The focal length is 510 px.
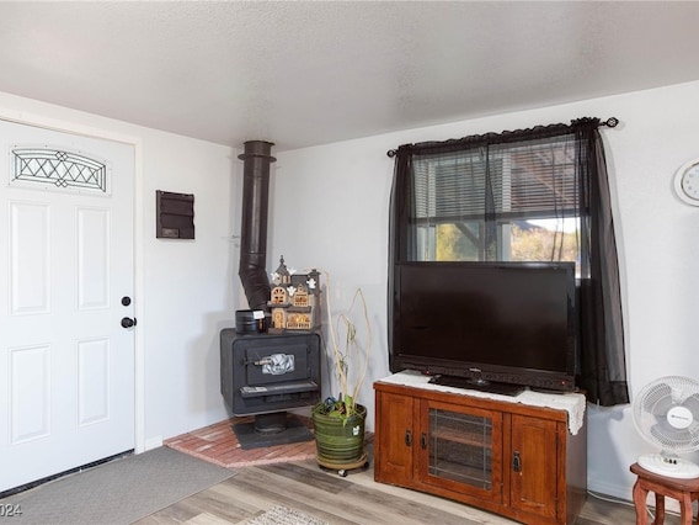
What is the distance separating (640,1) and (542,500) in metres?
2.23

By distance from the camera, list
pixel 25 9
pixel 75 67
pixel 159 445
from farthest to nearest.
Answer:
pixel 159 445
pixel 75 67
pixel 25 9

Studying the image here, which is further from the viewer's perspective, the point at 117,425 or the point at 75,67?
the point at 117,425

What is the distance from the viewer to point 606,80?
8.63ft

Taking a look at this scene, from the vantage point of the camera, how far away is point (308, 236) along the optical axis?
416 centimetres

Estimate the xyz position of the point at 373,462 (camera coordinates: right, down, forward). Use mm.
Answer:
(158, 1319, 3337)

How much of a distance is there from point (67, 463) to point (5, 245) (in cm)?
139

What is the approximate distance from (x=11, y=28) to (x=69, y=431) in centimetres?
232

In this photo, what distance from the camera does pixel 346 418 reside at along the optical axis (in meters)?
3.15

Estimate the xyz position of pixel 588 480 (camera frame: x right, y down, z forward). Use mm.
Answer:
(1383, 1255, 2934)

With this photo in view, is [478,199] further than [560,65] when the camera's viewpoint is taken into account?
Yes

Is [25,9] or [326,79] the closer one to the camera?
[25,9]

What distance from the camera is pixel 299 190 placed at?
4.21 metres

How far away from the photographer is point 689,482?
2.17m

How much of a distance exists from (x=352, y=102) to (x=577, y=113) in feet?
4.31

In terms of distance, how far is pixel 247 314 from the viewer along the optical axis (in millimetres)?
3645

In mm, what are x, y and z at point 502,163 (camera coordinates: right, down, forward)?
(956, -618, 3163)

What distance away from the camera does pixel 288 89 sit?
2.76 metres

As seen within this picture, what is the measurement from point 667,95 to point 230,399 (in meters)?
3.23

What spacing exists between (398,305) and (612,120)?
161 centimetres

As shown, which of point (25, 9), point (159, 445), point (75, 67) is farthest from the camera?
point (159, 445)

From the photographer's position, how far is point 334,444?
3150 millimetres

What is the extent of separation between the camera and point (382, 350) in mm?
3752
